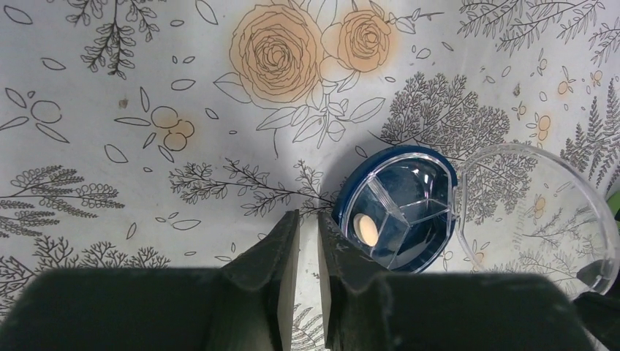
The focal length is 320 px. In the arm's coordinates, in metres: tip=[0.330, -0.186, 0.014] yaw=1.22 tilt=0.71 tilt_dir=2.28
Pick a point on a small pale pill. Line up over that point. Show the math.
Small pale pill: at (365, 227)
Going straight down, the gripper lands at: (303, 214)
Error right in the image ≈ 0.029 m
Error up in the image ≈ -0.006 m
Image right, in the arm's axes = (cos(yaw), sin(yaw)) = (cos(1.22), sin(1.22)) = (0.344, 0.939)
Image up, in the arm's axes = (-sin(yaw), cos(yaw)) = (-0.939, 0.344)
Move = error right × image right + error up × image up = 0.029 × (0.344, 0.939) + (-0.006) × (-0.939, 0.344) = (0.016, 0.025) m
Target = tip + move = (0.330, -0.186) + (0.016, 0.025) = (0.346, -0.161) m
Length of the move = √(0.016² + 0.025²) = 0.030 m
Lined up already (within 0.02 m)? 0.030 ≥ 0.02, so no
